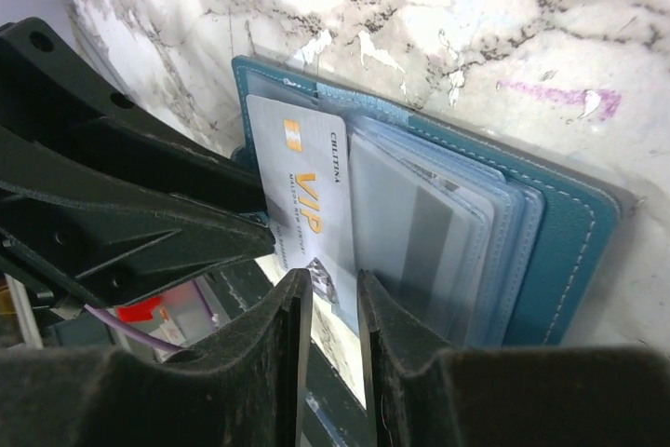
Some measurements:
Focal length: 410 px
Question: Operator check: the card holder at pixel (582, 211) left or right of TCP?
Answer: right

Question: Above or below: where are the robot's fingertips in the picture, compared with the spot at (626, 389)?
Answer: above

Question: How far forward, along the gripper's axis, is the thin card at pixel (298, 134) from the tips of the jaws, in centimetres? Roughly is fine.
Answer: 4

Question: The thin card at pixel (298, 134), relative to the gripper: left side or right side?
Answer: left

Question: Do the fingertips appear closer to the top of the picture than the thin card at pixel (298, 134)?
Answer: no

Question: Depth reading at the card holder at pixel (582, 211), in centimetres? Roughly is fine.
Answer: 8

